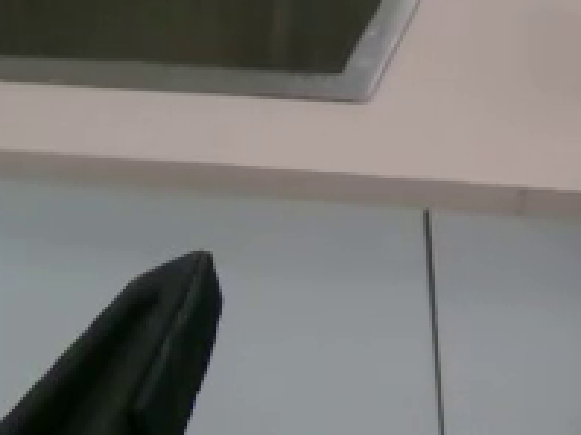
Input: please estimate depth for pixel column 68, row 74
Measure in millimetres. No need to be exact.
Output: approximately 566 millimetres
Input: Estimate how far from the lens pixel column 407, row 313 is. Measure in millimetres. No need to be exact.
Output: approximately 506 millimetres
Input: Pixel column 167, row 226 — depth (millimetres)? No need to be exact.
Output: approximately 518 millimetres
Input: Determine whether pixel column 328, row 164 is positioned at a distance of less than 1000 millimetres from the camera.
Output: yes
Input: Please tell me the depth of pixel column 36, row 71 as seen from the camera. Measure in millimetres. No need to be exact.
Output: approximately 572 millimetres
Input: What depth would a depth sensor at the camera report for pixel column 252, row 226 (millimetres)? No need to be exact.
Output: approximately 502 millimetres
